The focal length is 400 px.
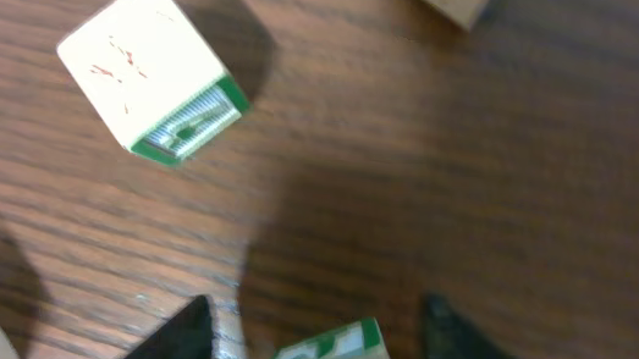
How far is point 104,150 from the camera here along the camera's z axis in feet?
0.398

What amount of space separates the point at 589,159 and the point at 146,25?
0.125m

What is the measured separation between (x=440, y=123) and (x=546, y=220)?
0.132ft

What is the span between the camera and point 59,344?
0.373 feet

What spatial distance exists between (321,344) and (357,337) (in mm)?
10

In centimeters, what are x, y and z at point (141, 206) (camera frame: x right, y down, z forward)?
(-5.4, 0.8, 11.9)

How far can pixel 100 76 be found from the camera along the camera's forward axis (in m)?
0.093

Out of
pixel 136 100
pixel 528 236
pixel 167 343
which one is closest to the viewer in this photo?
pixel 167 343

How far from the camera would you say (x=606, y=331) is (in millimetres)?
108

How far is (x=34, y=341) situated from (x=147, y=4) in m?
0.102

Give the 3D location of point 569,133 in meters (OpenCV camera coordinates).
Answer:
(0.073, -0.013, 0.116)

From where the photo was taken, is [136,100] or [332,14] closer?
[136,100]

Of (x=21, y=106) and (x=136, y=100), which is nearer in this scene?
(x=136, y=100)

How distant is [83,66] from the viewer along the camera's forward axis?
93 millimetres

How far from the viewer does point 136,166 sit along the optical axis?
4.74 inches

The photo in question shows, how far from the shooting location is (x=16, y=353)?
114 mm

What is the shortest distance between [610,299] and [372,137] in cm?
7.9

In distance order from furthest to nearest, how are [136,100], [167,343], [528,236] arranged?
[528,236], [136,100], [167,343]

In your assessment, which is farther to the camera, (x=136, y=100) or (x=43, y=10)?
(x=43, y=10)

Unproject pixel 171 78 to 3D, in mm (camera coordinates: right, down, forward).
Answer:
(-34, -23, 91)

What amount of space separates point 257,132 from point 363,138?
0.032 metres

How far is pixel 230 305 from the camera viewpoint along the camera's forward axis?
0.372 ft

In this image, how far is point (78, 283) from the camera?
0.381 feet
